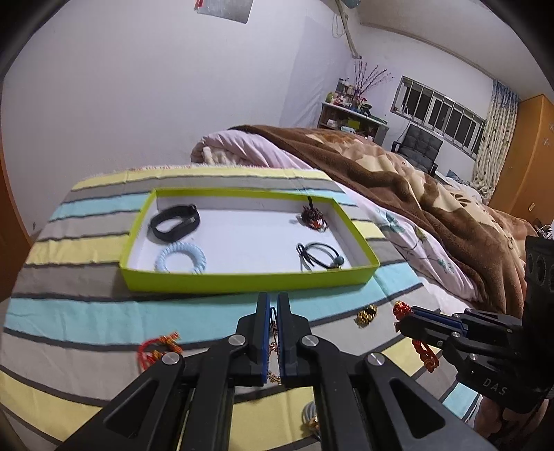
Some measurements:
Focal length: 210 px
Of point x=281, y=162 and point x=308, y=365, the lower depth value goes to point x=308, y=365.
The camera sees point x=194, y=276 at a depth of 0.174 m.
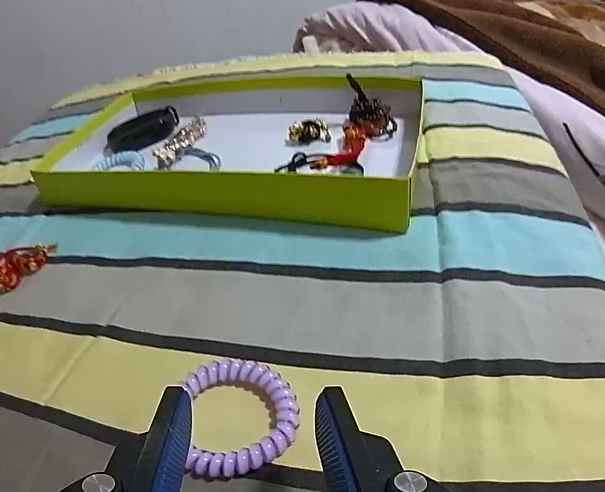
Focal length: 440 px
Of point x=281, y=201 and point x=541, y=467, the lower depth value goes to point x=541, y=467.
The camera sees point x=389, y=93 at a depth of 0.333 m.
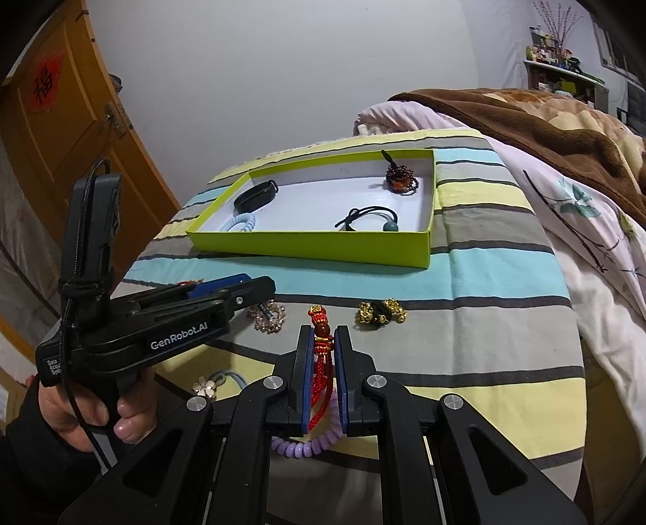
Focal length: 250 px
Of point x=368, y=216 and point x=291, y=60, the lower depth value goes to point x=368, y=216.
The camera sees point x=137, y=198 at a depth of 0.906 m.
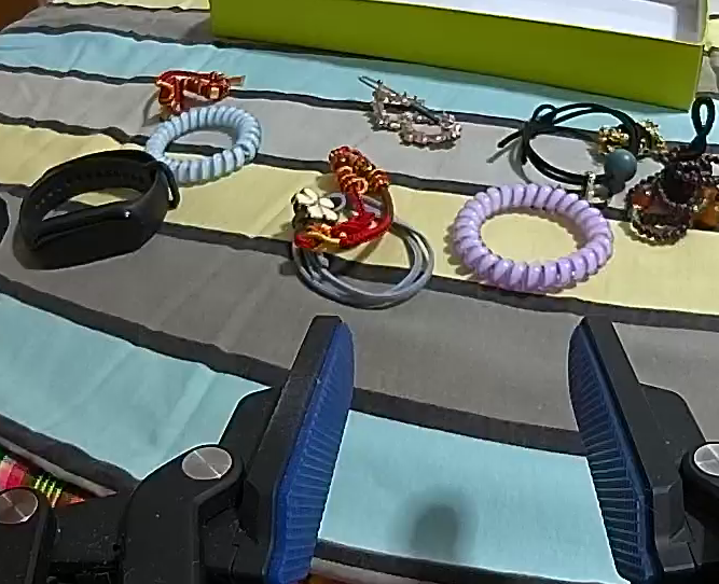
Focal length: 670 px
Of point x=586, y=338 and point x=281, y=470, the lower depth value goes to point x=281, y=470.
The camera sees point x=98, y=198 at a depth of 0.267 m.
